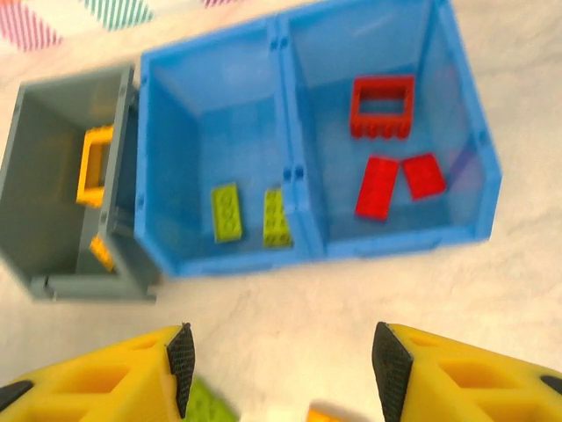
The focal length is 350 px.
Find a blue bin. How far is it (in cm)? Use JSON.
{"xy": [244, 103], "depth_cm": 44.5}
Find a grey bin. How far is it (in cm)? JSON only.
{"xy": [47, 230], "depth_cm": 41.1}
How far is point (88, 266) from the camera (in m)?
0.445
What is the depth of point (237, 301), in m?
0.388
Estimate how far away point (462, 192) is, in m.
0.304
